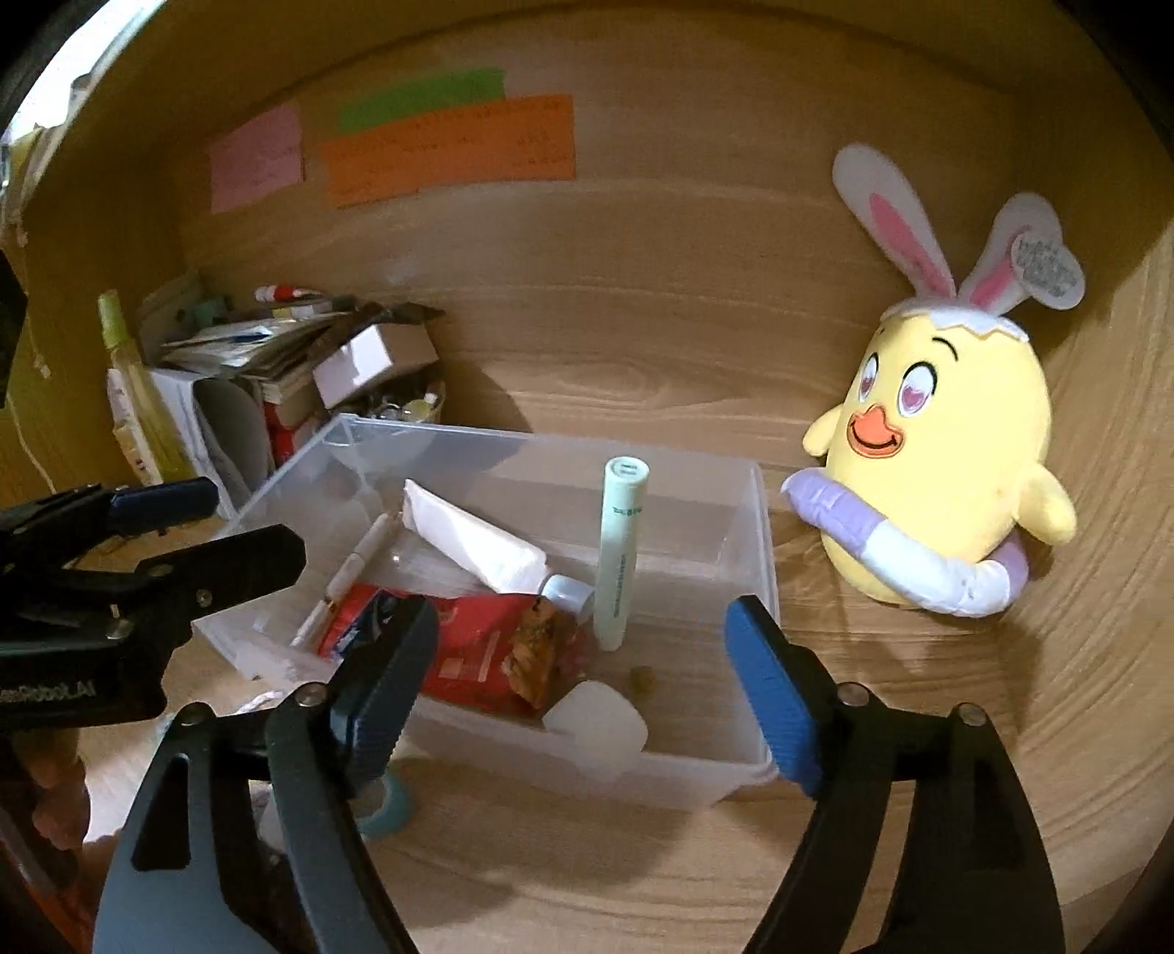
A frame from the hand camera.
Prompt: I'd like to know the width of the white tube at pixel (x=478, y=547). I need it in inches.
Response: 1.2in.

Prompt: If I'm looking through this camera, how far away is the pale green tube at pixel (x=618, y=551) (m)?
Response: 0.173m.

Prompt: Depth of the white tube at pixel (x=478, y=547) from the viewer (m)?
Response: 0.254m.

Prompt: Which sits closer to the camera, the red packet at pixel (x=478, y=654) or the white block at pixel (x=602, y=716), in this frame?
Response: The white block.

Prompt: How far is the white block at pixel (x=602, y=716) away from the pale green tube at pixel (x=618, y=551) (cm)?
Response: 6.4cm.

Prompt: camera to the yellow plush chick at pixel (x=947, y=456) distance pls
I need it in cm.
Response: 15.8cm.

